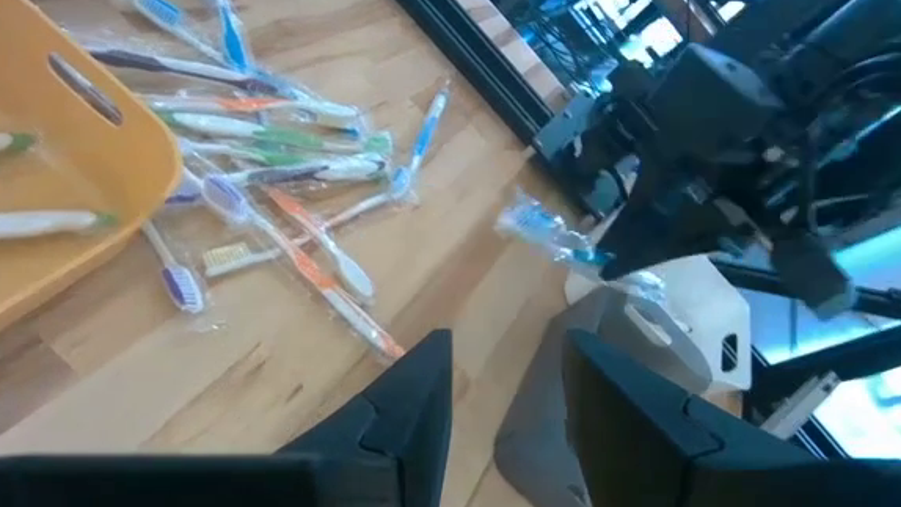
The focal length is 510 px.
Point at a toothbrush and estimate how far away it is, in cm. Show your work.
Position in the image: (357, 280)
Opposite edges: (280, 191), (372, 300)
Size in pixels = √((372 - 280)² + (300 - 191)²) = 143 px
Physical size ≈ 10.2 cm
Distance = focal length × physical size / size in pixels = 510 × 10.2 / 143 = 36.4 cm
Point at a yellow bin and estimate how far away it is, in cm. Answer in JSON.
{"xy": [101, 165], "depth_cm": 27.5}
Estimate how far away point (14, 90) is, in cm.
26.0
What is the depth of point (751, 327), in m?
0.558
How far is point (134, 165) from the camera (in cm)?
26.4
